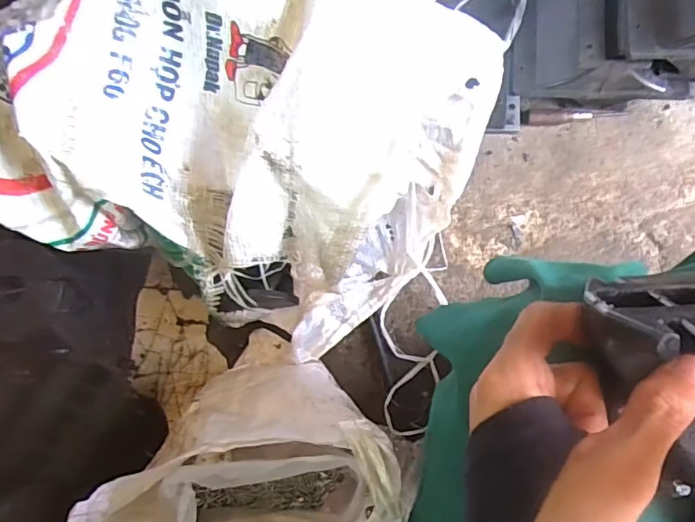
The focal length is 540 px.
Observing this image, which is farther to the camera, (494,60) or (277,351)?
(277,351)

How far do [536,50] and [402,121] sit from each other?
233 millimetres

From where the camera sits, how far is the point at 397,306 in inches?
29.36

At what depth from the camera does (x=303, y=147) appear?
559 mm

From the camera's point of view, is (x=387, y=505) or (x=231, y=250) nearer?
(x=387, y=505)

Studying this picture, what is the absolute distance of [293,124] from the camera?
1.827ft

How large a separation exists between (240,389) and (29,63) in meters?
0.408

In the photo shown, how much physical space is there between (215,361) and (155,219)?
0.243 meters

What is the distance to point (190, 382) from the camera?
30.57 inches

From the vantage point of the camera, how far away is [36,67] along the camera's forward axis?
604 millimetres

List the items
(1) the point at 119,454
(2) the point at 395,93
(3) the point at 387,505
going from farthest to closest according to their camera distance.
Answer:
(1) the point at 119,454 > (2) the point at 395,93 > (3) the point at 387,505

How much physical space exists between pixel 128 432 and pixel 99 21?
46.7cm

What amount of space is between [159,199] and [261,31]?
21.6cm

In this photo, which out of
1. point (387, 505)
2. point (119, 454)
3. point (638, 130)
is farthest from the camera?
point (638, 130)

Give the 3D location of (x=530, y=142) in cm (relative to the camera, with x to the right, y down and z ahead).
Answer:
(26.3, -16.7, 74.8)

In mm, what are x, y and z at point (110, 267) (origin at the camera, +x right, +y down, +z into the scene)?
(-311, 12, 763)

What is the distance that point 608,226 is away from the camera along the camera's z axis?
0.717 meters

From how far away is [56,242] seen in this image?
2.197 feet

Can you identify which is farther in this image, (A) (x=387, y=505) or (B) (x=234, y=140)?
(B) (x=234, y=140)

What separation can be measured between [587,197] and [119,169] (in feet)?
1.950

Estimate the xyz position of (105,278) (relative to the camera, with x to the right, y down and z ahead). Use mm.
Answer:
(-315, 26, 754)

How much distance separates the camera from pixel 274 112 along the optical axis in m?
0.565

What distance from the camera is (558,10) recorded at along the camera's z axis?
27.06 inches
